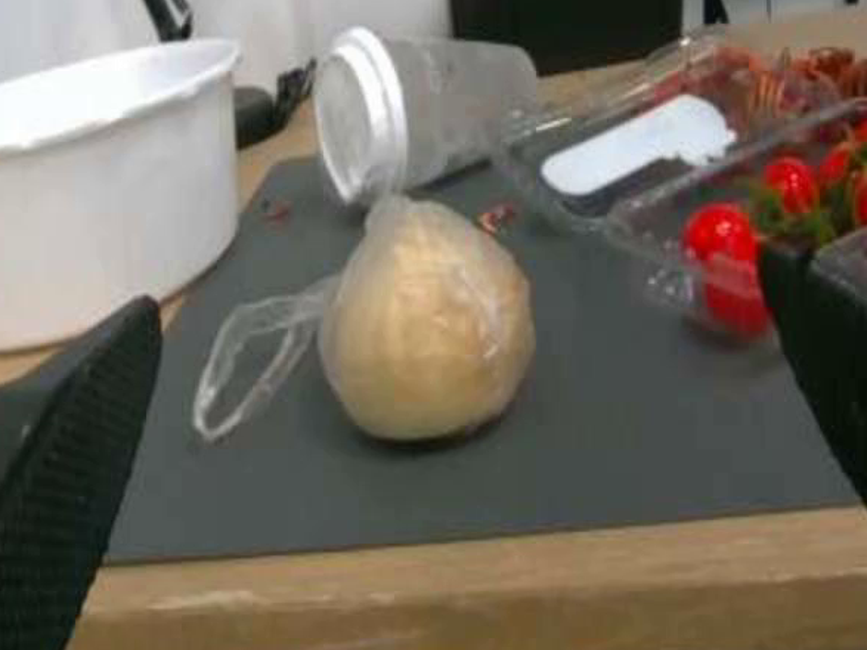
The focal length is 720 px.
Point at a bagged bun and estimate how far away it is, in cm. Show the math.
Pixel: (426, 325)
Endpoints: (339, 288), (523, 374)
Size in pixels = sqrt((523 - 339)^2 + (374 - 288)^2) = 203 px
Actual size: about 7.3 cm
Depth = focal length * actual size / size in pixels = 720 * 7.3 / 203 = 25.9 cm
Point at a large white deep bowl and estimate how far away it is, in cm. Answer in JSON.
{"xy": [62, 192], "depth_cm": 36.2}
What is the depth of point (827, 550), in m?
0.20
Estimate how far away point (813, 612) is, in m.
0.20
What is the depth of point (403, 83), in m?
0.45
